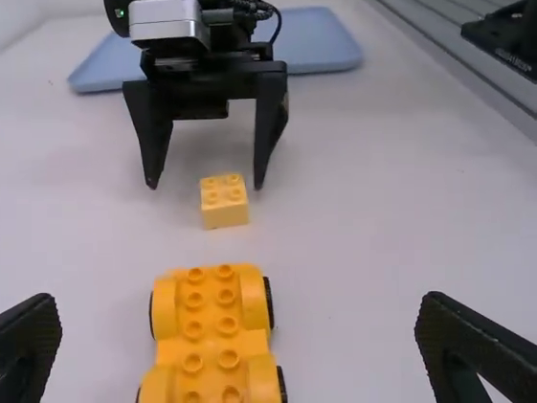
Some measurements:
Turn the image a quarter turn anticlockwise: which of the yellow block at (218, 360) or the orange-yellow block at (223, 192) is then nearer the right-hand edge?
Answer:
The yellow block.
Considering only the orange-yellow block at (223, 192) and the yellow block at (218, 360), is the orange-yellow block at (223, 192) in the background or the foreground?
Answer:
The background.
